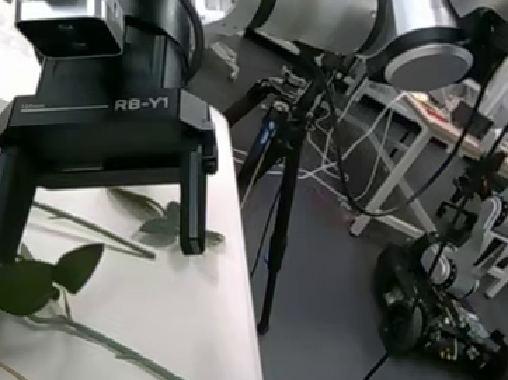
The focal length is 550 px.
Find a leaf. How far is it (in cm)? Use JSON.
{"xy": [73, 271], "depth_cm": 43.4}
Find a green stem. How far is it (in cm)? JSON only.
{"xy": [63, 323], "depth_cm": 44.5}
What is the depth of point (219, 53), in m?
4.31
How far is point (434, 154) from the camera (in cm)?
465.6
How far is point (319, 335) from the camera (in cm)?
200.5
